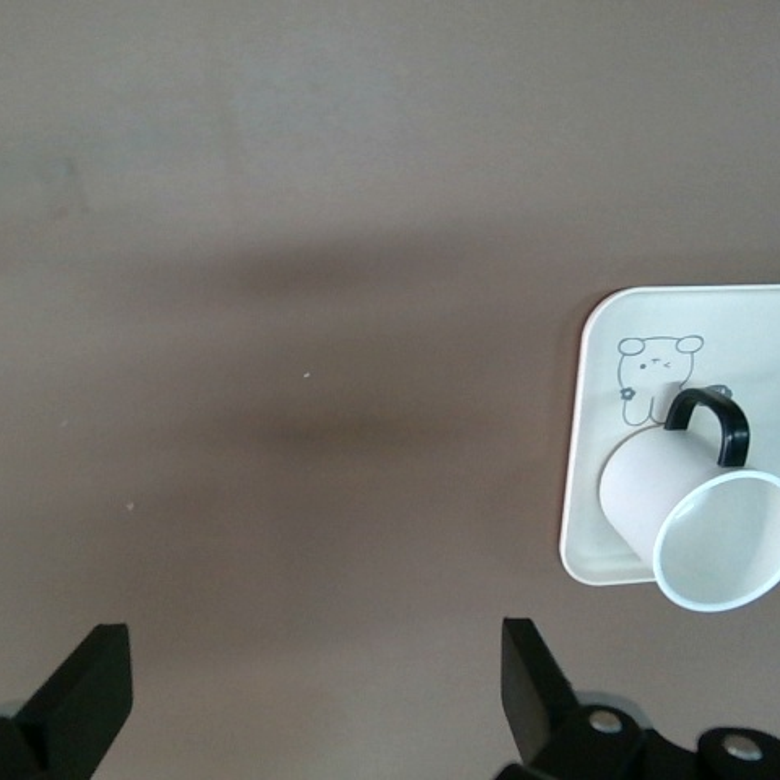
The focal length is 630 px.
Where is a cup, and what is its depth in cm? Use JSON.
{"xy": [717, 527], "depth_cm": 42.6}
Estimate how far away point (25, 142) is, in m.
0.336
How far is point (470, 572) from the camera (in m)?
0.456
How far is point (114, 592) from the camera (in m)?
0.431
